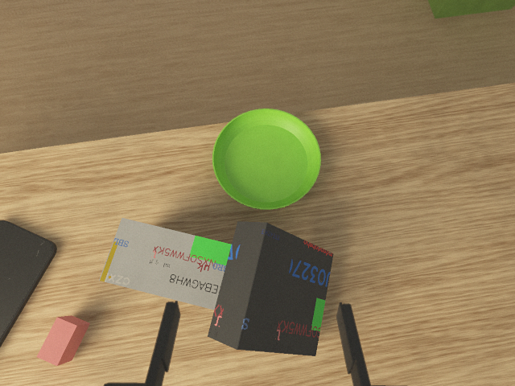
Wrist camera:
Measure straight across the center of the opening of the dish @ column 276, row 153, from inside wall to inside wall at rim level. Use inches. 4.7
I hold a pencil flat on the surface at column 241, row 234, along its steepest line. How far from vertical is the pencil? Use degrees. 46
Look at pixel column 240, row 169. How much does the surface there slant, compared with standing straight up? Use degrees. 90
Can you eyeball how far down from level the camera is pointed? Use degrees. 73
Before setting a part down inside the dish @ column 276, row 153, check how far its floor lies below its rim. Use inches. 0.6
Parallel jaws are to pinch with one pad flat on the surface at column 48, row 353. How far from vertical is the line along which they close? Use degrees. 0
